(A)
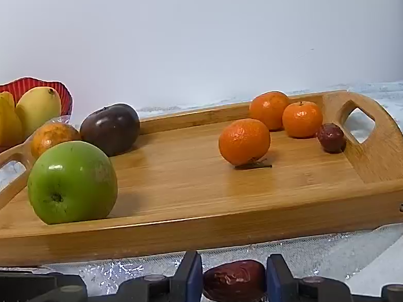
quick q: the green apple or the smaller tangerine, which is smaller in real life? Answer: the smaller tangerine
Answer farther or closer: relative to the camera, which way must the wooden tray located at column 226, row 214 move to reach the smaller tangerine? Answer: farther
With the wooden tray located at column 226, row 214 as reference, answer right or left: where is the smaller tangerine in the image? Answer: right
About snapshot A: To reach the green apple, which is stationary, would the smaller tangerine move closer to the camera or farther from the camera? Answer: closer
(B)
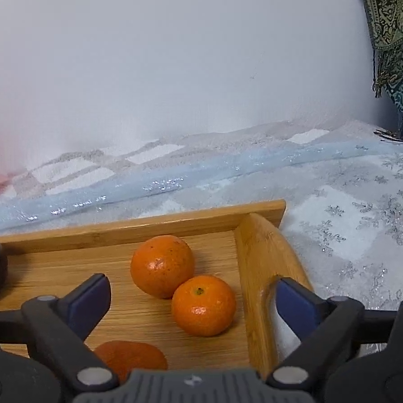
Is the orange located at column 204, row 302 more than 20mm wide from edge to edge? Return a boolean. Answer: true
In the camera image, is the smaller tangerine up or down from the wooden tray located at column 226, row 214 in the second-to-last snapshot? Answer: up
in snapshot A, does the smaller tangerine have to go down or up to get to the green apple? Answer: down
